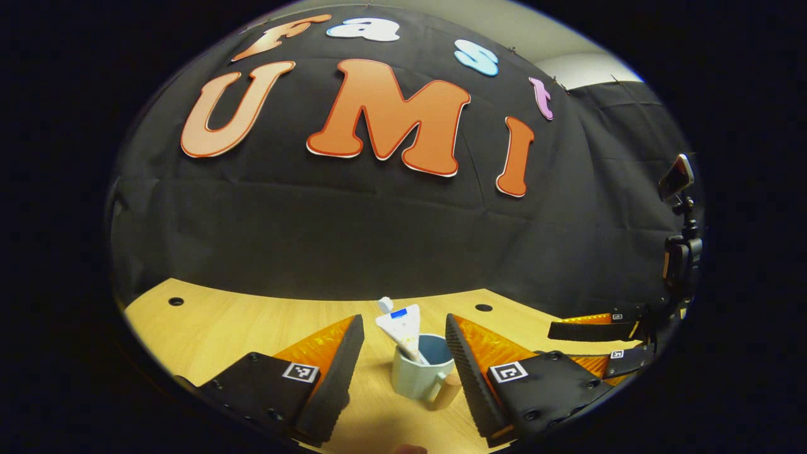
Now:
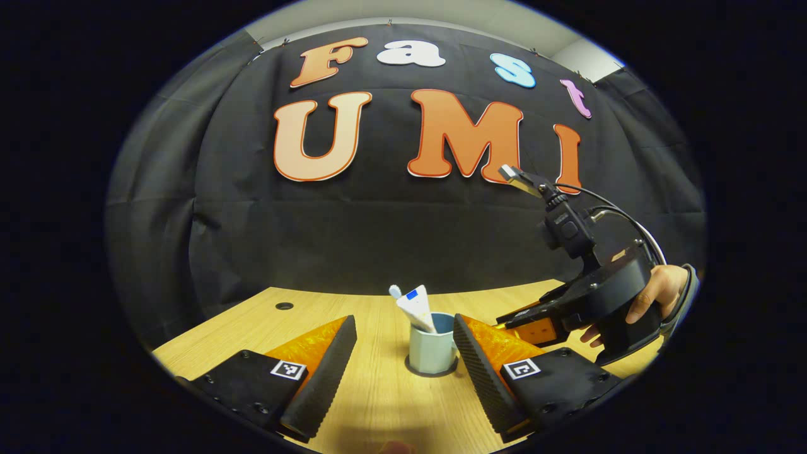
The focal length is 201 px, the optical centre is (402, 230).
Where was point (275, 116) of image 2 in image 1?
[202, 89]
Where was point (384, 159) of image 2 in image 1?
[286, 134]
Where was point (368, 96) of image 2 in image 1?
[291, 65]
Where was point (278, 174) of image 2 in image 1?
[181, 149]
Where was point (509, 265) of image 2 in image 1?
[428, 272]
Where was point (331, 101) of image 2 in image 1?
[254, 71]
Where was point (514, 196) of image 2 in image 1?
[440, 190]
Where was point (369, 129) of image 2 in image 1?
[278, 100]
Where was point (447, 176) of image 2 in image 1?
[355, 157]
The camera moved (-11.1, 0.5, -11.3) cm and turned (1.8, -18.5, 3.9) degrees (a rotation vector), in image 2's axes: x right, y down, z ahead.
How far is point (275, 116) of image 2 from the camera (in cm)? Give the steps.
In image 1: (202, 89)
Lens distortion: too large to triangulate
Estimated depth ~ 51.0 cm
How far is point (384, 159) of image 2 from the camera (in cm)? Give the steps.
In image 1: (286, 134)
Lens distortion: too large to triangulate
Estimated depth ~ 54.9 cm
